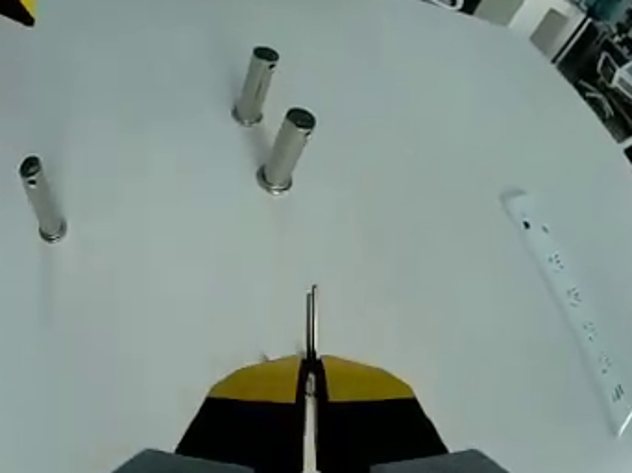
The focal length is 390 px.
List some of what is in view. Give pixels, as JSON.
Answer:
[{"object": "cotter pin", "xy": [307, 322]}]

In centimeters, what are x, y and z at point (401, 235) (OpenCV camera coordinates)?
(6.7, 0.0, 30.0)

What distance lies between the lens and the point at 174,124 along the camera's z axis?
27.6 cm

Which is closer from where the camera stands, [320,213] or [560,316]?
[320,213]

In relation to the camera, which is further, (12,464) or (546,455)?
(546,455)

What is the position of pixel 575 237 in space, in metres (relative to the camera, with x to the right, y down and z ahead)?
(0.315, 0.012, 0.400)

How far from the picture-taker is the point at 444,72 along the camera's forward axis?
485mm

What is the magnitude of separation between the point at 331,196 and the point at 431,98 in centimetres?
22.7

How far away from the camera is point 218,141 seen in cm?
28.3

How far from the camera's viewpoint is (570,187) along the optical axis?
46.0cm

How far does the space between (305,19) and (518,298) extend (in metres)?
0.397

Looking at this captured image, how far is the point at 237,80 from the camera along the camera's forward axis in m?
0.326

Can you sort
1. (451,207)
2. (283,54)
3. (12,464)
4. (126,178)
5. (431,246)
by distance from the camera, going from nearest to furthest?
1. (12,464)
2. (126,178)
3. (431,246)
4. (451,207)
5. (283,54)

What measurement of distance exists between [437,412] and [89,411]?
20.7 cm

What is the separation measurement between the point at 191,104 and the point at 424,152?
0.729ft

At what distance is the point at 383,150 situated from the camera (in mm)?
345

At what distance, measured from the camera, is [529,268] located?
33.7 centimetres

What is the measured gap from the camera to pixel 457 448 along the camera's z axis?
222 millimetres
